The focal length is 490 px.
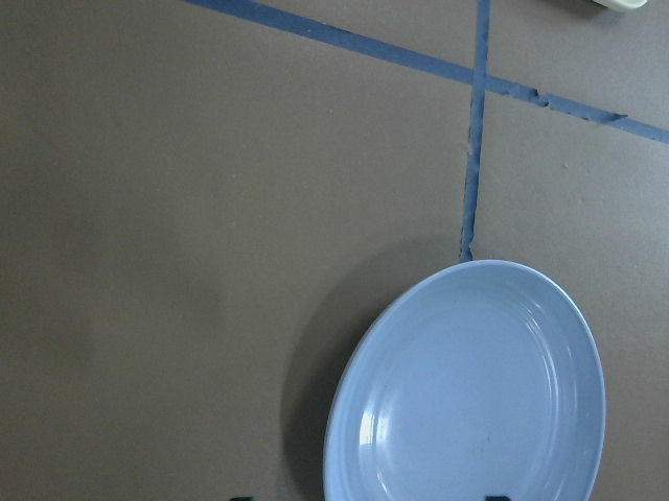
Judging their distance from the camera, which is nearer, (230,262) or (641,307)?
(230,262)

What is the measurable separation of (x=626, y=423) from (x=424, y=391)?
19.6cm

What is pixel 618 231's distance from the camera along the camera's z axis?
0.357m

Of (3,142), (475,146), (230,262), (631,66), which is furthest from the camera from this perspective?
(631,66)

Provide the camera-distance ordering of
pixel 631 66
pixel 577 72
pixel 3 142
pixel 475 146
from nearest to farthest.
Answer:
pixel 3 142 < pixel 475 146 < pixel 577 72 < pixel 631 66

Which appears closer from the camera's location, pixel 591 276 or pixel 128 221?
pixel 128 221

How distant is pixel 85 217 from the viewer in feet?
0.679

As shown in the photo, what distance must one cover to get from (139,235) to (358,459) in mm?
156

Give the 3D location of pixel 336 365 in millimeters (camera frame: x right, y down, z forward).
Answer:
(1, 60, 259)

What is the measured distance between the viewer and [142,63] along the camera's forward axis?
216 millimetres

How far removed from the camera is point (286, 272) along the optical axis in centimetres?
24.7

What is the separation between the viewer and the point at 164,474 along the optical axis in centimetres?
22.2

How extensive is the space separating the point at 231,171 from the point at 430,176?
117 millimetres

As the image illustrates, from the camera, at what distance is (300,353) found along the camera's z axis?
0.251m

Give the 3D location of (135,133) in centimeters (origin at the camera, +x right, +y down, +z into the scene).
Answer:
(-8.8, -5.3, 21.5)

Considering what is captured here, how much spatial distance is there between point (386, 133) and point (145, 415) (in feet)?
0.617

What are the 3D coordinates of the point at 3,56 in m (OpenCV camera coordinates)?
(-0.133, -0.079, 0.194)

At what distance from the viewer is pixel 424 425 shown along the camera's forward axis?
0.907 ft

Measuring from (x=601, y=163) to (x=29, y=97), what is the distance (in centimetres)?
35.0

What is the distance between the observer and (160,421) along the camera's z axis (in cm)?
22.1

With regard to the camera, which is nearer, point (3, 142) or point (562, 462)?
point (3, 142)

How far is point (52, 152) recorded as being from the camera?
202mm

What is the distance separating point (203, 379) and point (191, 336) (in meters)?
0.021
